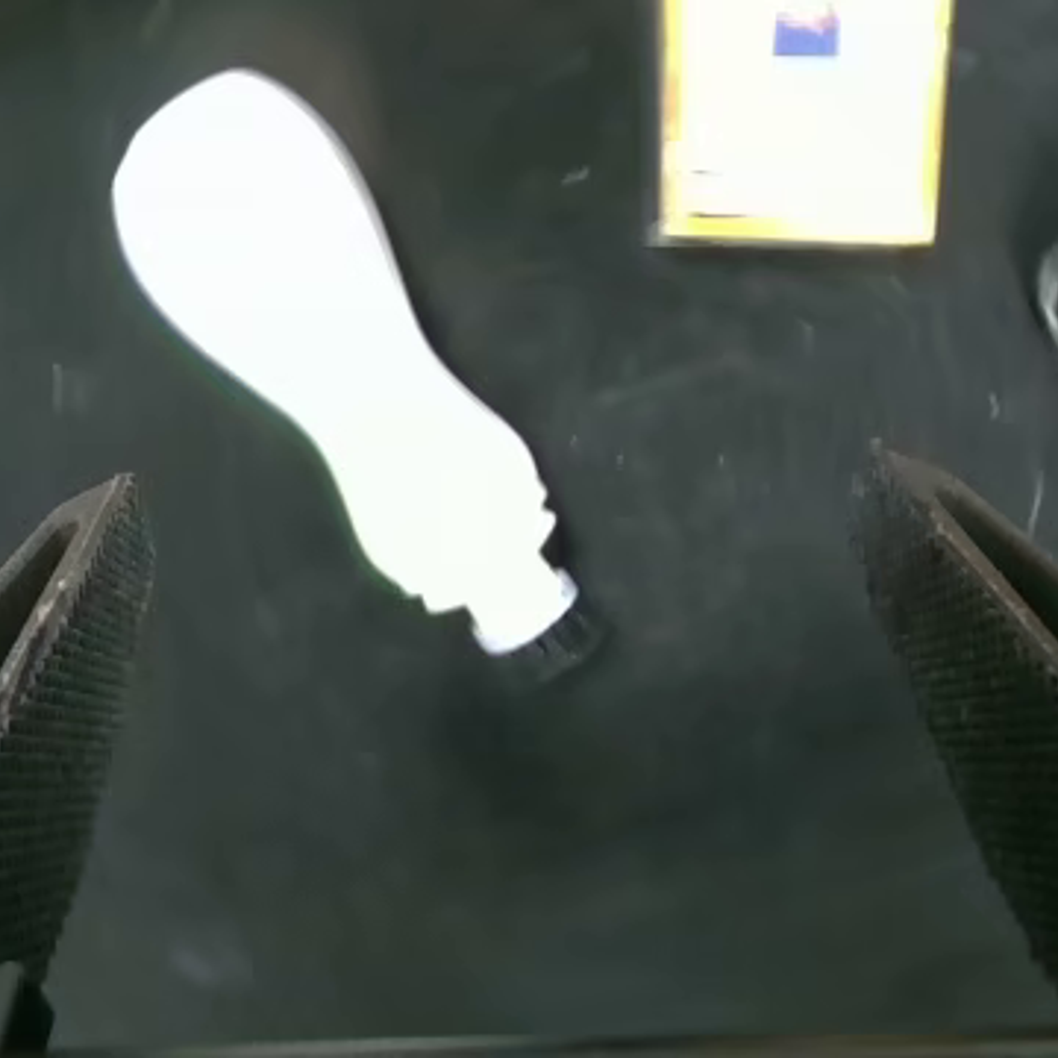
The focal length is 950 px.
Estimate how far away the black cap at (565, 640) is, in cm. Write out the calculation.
True span ≈ 2.7 cm
Opposite edges: (509, 683), (596, 618)
Span in pixels = √((596 - 509)² + (683 - 618)²) = 109 px
Distance from the camera = focal length × true span / span in pixels = 950 × 2.7 / 109 = 23.5 cm
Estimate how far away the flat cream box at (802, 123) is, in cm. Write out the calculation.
True span ≈ 6.4 cm
Opposite edges: (661, 121), (943, 125)
Span in pixels = √((943 - 661)² + (125 - 121)²) = 282 px
Distance from the camera = focal length × true span / span in pixels = 950 × 6.4 / 282 = 21.6 cm
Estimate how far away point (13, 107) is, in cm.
22.7
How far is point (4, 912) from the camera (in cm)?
8.1
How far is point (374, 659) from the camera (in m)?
0.233
